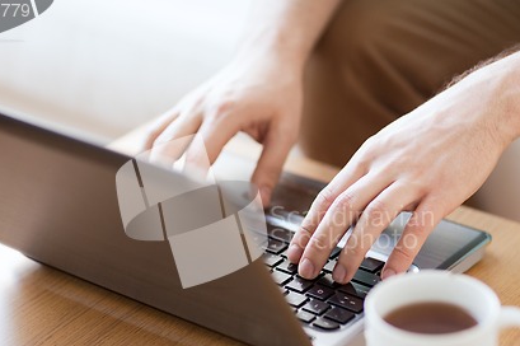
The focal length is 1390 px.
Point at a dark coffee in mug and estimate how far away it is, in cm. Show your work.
Location: (431, 318)
Edges: (384, 317), (476, 321)
Size in pixels = √((476 − 384)² + (321 − 317)²) = 92 px
Physical size ≈ 6.0 cm
Depth = focal length × physical size ÷ size in pixels = 1390 × 6.0 ÷ 92 = 90.7 cm
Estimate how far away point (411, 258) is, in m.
1.082
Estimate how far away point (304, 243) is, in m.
1.111
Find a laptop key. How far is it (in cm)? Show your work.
Location: (347, 302)
Edges: (331, 297), (362, 307)
Size in pixels = √((362 − 331)² + (307 − 297)²) = 33 px
Physical size ≈ 2.5 cm
Depth = focal length × physical size ÷ size in pixels = 1390 × 2.5 ÷ 33 = 105.3 cm
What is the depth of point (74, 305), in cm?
111.5
